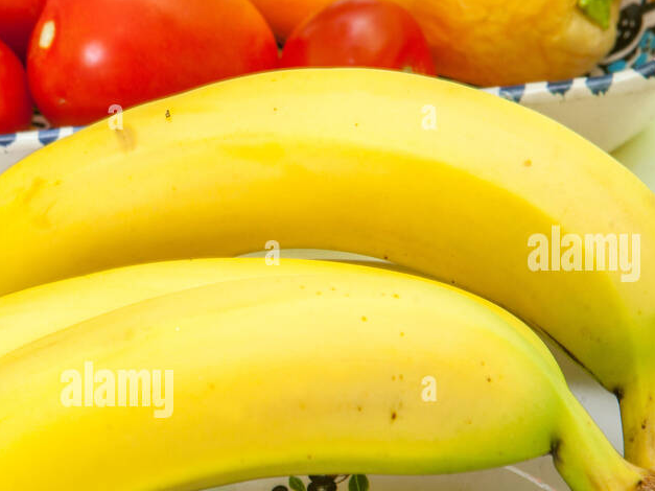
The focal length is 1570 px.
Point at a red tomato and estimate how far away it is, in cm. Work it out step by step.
Location: (139, 36)
Edges: (27, 55), (258, 15)
Size in the image = sqrt((258 - 27)^2 + (55 - 15)^2) = 234 px
Real size ≈ 6.6 cm
Distance = focal length * real size / size in the image = 1570 * 6.6 / 234 = 44.3 cm
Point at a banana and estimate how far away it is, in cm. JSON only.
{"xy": [179, 442], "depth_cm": 30.4}
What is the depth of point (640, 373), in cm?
33.8
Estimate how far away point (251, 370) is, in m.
0.302
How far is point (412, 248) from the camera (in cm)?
35.5
